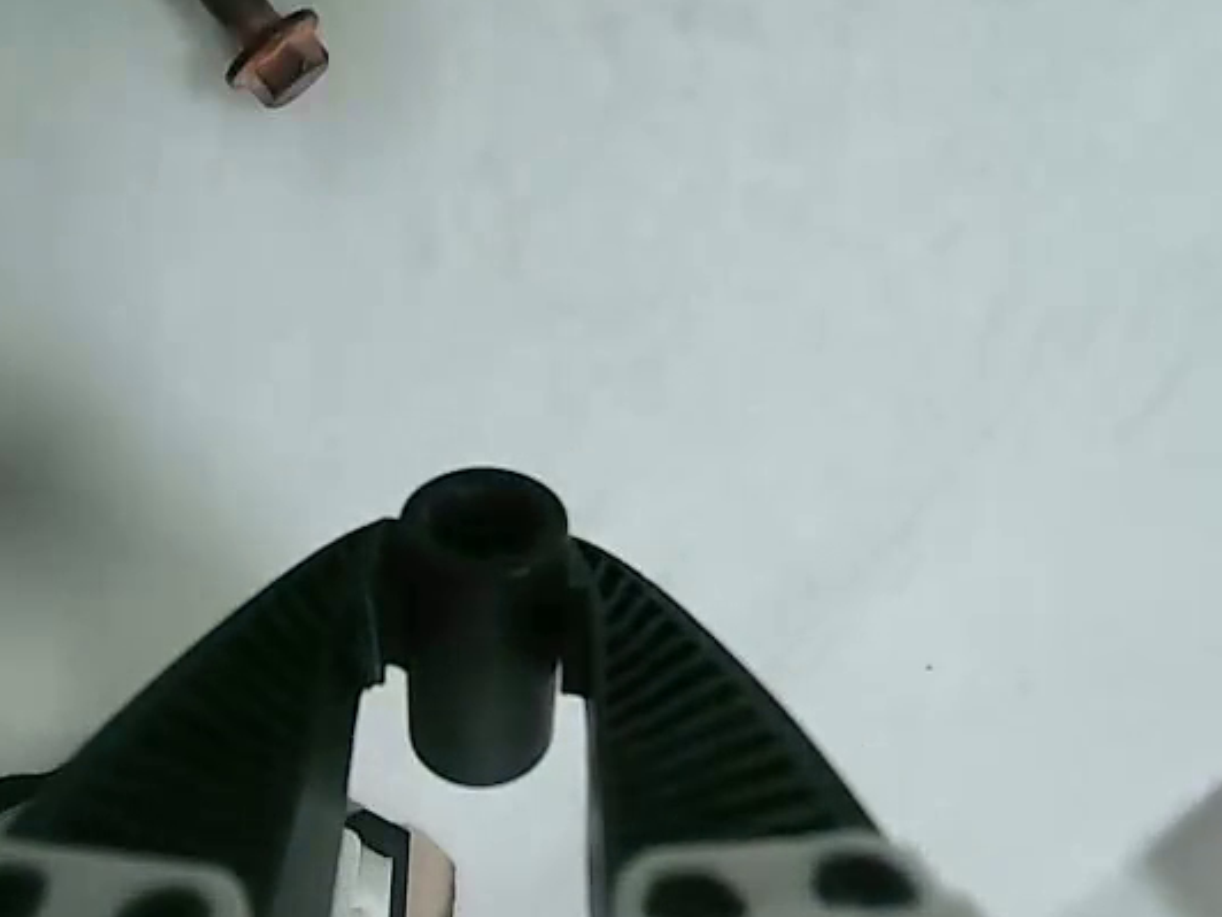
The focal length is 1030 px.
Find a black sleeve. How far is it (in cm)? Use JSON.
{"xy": [483, 649], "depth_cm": 12.3}
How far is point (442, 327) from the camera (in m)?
0.22
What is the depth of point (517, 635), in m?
0.12
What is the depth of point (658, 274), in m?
0.22
